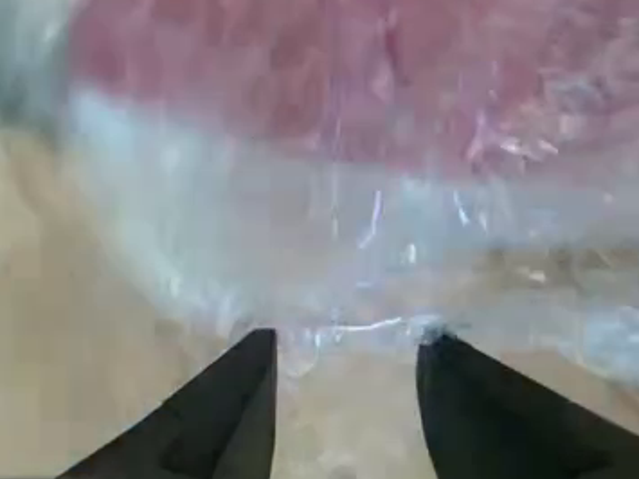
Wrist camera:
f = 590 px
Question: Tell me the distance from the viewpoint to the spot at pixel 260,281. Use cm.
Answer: It's roughly 15.4 cm from the lens.

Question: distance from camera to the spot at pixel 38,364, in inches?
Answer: 6.1 in.

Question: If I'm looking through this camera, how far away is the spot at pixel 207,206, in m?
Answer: Approximately 0.161 m.

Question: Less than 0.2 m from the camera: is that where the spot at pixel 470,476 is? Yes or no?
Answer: yes

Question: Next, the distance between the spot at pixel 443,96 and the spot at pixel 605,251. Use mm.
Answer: roughly 56 mm

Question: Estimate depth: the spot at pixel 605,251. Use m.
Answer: Estimated at 0.142 m.

